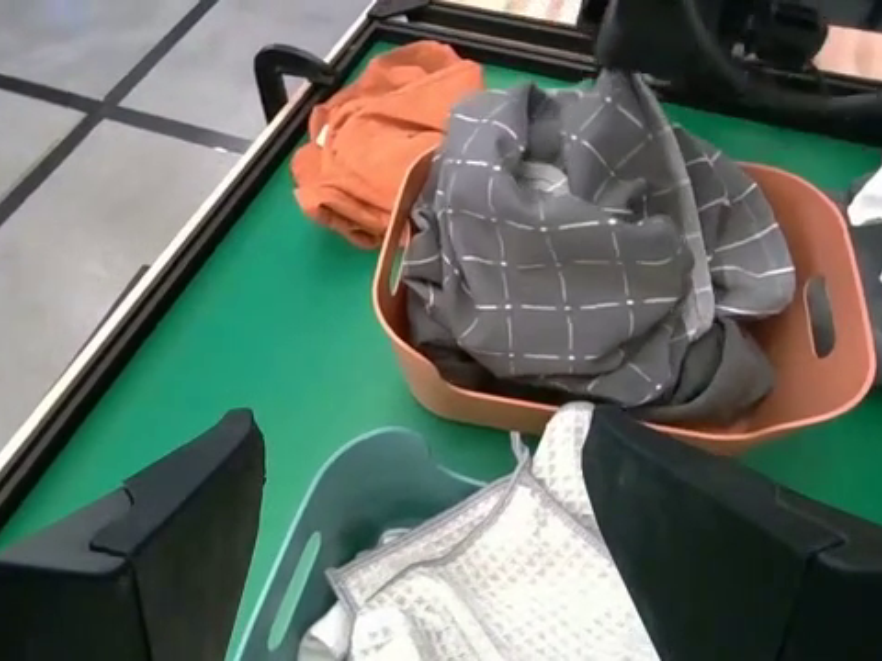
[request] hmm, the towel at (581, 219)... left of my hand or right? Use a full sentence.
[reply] From the hand's current position, the towel at (581, 219) is to the right.
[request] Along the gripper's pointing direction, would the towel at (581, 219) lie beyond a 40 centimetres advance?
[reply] No.
